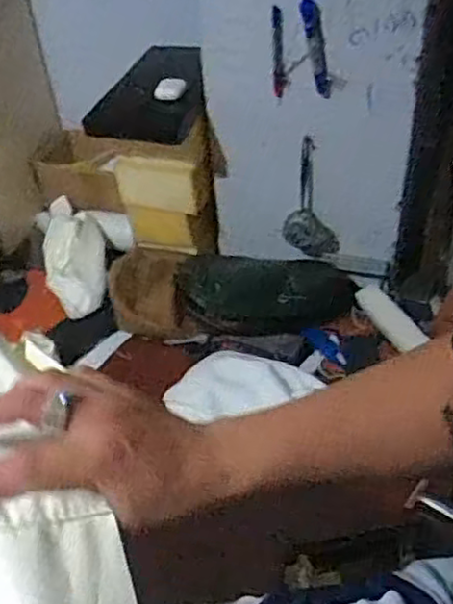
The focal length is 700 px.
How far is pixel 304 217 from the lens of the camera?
1202 millimetres

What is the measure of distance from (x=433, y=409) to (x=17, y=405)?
0.267 meters

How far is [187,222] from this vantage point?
121.8 cm

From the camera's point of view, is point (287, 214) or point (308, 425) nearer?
point (308, 425)

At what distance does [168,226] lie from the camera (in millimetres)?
1233

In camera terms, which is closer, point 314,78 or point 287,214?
point 314,78

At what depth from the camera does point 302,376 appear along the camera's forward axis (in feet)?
3.471

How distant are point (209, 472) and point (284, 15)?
2.524 ft

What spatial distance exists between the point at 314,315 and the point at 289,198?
202 millimetres

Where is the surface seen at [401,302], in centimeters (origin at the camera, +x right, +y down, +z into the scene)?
(30.2, 0.2, 121.7)

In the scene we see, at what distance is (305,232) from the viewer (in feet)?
3.969

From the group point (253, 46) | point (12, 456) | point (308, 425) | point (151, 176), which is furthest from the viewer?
point (151, 176)

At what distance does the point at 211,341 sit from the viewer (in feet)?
3.821

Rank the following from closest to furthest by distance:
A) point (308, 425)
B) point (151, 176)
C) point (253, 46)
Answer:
point (308, 425), point (253, 46), point (151, 176)

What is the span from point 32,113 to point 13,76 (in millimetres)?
85

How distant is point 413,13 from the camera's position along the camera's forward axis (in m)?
1.017

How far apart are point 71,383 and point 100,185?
3.302 feet

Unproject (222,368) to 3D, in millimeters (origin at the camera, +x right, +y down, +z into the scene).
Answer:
(-6, 103, 1062)

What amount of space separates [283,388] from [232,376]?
0.078 meters

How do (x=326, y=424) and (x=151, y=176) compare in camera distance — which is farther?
(x=151, y=176)

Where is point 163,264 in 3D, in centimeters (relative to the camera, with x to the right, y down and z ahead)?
(-11.3, -6.7, 124.1)

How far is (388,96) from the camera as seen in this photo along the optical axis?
1.102 m

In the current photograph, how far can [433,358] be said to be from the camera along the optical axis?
48.1 centimetres
